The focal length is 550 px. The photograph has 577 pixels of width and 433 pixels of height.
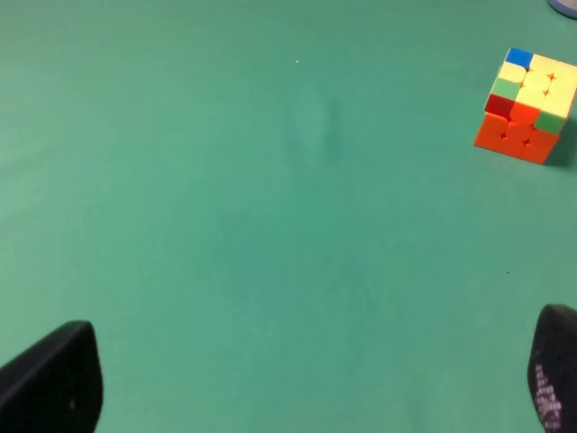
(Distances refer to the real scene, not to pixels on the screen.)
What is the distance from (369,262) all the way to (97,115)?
0.253 m

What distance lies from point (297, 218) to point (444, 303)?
12.1 centimetres

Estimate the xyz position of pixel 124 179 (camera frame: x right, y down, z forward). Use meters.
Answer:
(-0.131, -0.031, 0.428)

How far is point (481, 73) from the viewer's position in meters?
0.456

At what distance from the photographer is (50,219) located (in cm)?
41.5

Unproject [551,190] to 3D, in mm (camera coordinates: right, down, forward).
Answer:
(191, -21, 408)

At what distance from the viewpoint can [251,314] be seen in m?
0.377

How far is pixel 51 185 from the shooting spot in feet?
1.403

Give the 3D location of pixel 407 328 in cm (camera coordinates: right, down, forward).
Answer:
(7.7, 7.3, 36.9)

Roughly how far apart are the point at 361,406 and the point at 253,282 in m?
0.109

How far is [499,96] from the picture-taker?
37.9 cm

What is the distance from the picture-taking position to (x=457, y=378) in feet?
1.161

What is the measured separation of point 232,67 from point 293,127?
0.083 m

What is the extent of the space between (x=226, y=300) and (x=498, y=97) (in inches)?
9.23

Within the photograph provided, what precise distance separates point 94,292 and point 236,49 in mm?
238

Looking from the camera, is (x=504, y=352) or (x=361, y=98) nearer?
(x=504, y=352)

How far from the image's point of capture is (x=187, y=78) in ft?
1.536

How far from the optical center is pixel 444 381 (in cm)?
35.3

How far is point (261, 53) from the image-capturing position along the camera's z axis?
477 millimetres

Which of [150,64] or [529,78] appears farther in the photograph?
[150,64]
